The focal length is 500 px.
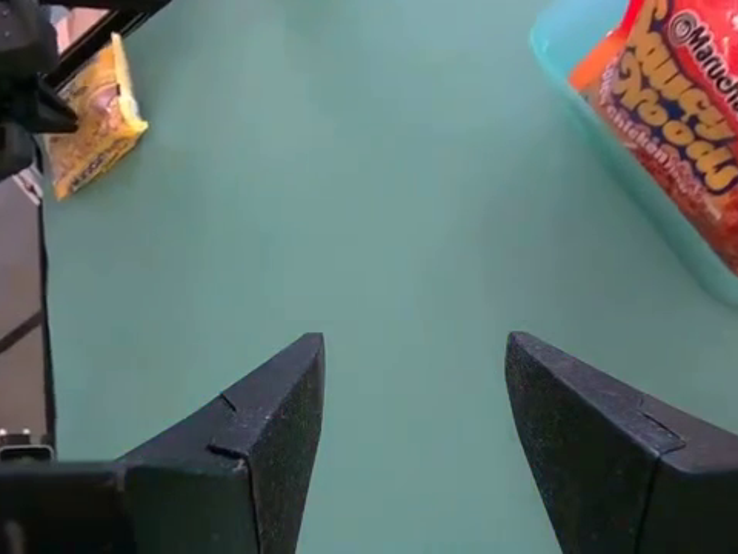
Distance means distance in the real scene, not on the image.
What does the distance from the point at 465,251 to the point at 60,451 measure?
0.384 m

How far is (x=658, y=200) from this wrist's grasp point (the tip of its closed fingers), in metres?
0.200

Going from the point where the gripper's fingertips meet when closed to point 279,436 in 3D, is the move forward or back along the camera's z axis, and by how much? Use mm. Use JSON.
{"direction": "back", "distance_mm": 37}

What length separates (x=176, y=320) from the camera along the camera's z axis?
0.419 meters

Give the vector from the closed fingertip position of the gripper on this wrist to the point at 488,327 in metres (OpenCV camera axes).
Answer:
(0.059, 0.012, 0.191)

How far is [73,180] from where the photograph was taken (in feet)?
1.733

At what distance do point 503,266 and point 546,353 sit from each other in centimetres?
22.2

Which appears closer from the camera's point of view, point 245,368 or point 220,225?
point 245,368

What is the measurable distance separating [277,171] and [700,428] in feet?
1.280

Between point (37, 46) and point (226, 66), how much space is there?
159mm

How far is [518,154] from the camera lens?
325mm

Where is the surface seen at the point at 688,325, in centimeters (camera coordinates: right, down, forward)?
(16.5, 2.5, 25.3)

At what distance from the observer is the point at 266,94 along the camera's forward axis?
17.94 inches

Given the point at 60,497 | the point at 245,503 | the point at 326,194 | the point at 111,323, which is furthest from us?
the point at 111,323

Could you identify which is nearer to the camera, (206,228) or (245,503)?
(245,503)

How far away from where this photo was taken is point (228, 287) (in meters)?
0.404

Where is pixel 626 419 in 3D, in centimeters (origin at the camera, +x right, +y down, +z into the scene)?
(3.5, 1.9, 6.6)

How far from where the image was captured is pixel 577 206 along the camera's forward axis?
0.297 m

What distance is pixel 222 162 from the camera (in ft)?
1.490

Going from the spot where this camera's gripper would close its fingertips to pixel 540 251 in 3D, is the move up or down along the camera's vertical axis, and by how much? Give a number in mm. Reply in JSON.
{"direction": "up", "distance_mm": 34}

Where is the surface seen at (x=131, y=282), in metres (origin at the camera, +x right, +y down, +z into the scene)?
(-0.217, 0.005, 0.459)

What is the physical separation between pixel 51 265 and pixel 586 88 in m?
0.526

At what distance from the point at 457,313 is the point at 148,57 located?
0.481 m

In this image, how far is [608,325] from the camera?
270 millimetres

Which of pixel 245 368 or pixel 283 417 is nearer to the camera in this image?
pixel 283 417

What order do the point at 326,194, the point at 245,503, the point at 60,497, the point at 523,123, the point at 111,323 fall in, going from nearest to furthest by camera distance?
the point at 60,497 < the point at 245,503 < the point at 523,123 < the point at 326,194 < the point at 111,323

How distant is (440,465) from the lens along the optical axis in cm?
28.8
